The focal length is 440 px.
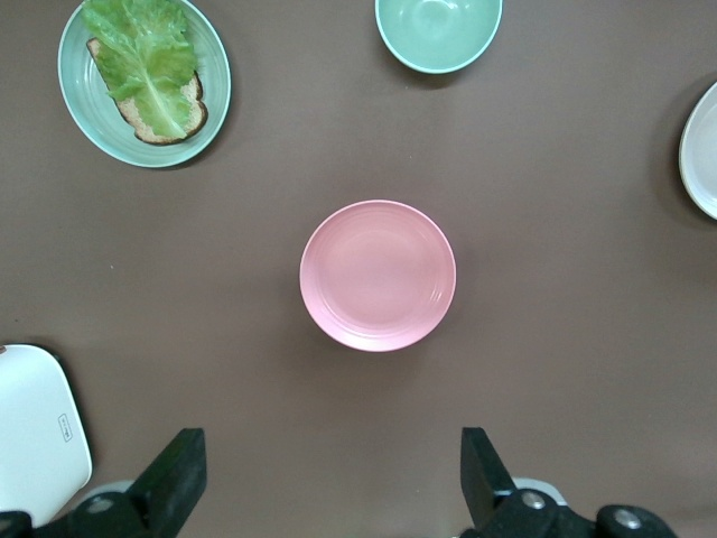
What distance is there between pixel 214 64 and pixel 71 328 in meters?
0.403

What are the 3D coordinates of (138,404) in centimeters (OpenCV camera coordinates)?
(-32.0, 18.6, 61.6)

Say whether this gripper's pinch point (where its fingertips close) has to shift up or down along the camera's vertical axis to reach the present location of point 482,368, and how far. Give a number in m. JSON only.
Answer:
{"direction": "down", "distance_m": 0.068}

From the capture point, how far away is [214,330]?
0.591 meters

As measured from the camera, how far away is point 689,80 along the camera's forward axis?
1.685 feet

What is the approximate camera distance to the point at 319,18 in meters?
0.503

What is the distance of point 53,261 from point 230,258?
0.237 m

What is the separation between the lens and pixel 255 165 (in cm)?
54.2

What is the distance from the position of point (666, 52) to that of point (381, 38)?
0.335 metres

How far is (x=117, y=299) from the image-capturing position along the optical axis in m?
0.582

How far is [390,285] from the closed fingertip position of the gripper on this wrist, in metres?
0.414

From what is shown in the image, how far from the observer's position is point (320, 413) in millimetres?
616

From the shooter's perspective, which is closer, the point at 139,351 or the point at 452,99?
the point at 452,99

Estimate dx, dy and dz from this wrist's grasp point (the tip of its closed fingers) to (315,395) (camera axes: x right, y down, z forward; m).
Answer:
(-0.055, 0.108, 0.447)

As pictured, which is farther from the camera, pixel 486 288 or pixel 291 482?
pixel 291 482

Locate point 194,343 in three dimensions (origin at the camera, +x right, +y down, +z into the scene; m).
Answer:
(-0.230, 0.096, 0.595)

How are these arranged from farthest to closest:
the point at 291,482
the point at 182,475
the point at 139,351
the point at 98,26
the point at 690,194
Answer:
the point at 291,482 → the point at 139,351 → the point at 690,194 → the point at 98,26 → the point at 182,475

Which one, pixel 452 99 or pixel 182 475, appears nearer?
pixel 182 475

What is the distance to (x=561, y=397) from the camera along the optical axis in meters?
0.607

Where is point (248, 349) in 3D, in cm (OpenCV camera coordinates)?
(-15.6, 10.3, 59.6)

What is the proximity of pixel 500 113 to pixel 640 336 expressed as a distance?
0.356 metres

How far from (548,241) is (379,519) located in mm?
477

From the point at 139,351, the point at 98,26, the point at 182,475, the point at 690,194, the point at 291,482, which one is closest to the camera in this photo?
the point at 182,475

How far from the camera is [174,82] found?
49.5 centimetres

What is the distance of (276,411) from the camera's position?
0.617m

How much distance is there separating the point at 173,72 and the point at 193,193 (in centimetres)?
14.0

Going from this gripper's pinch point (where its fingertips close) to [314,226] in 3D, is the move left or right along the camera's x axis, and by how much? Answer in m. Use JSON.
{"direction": "left", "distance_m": 0.051}
